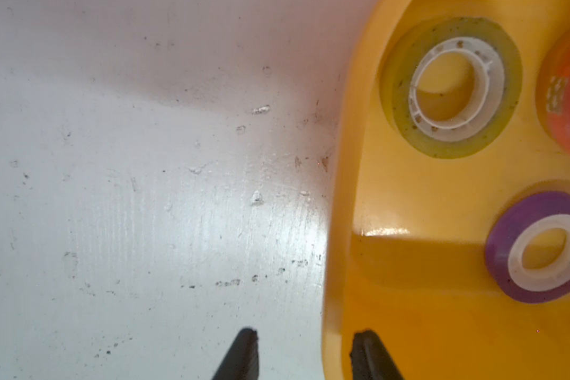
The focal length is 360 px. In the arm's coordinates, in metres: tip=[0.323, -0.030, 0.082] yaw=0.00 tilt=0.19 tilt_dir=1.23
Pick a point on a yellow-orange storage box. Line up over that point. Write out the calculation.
Yellow-orange storage box: pixel (335, 276)
Going straight down, the gripper lands at: (292, 221)
Gap right in the picture ≈ 0.009 m
Gap up in the picture ≈ 0.018 m (measured parallel to the ground, though from here the point appears below the landing spot)
Picture right, in the arm's axes = (cos(yaw), sin(yaw)) = (cos(0.00), sin(0.00)) = (1.000, 0.000)
Picture up, in the arm's axes = (-sin(yaw), cos(yaw)) = (0.000, 1.000)
Move = gap right × picture right + gap up × picture up = 0.009 × (1.000, 0.000) + 0.018 × (0.000, 1.000) = (0.009, 0.018) m
Target = tip + move = (0.323, -0.030) + (0.009, 0.018) = (0.332, -0.012) m
Distance to move = √(0.009² + 0.018²) = 0.02012 m
Lined up to begin with (within 0.02 m)? 0.02012 ≥ 0.02, so no
